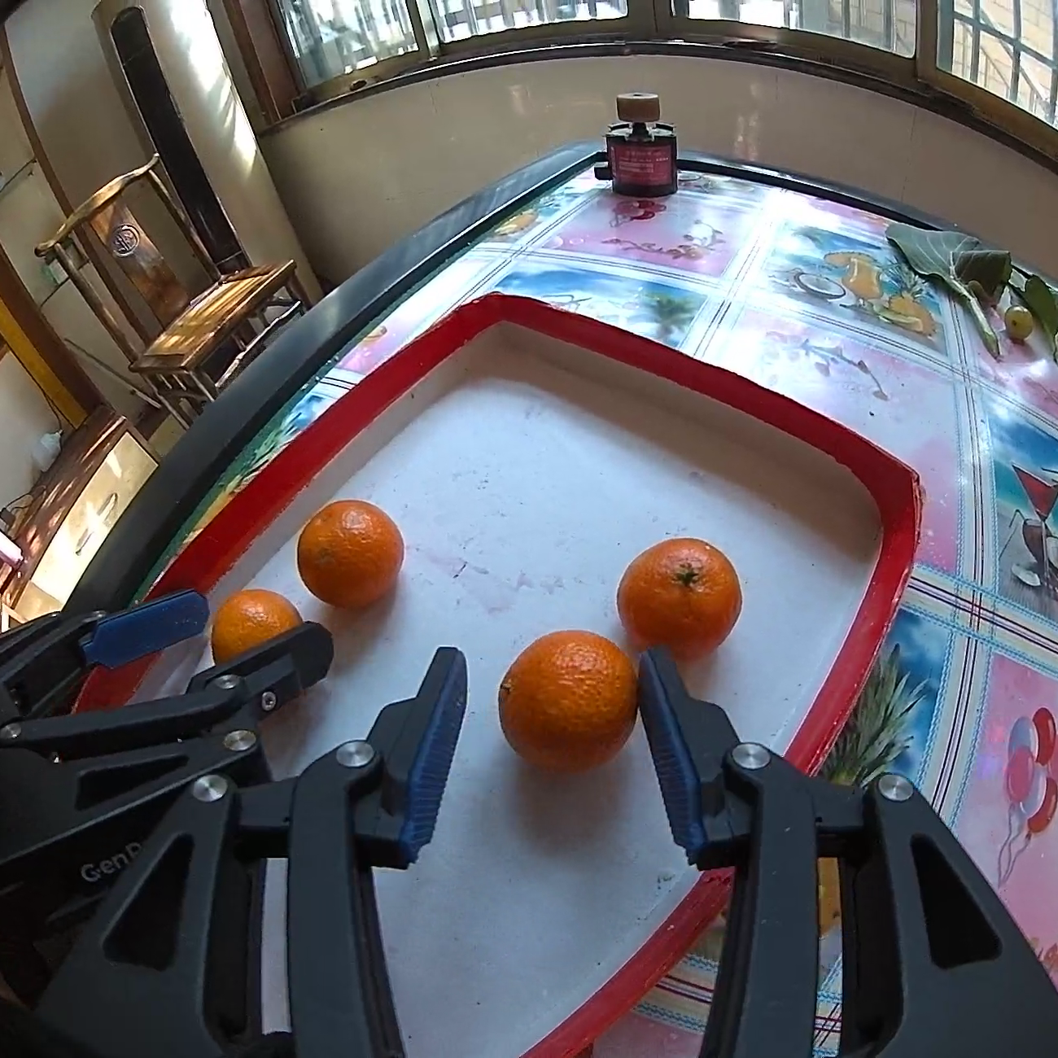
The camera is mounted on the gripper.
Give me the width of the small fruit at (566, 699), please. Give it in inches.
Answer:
1.2 inches
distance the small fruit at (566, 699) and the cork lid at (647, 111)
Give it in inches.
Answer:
15.2 inches
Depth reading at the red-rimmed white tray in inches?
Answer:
7.4 inches
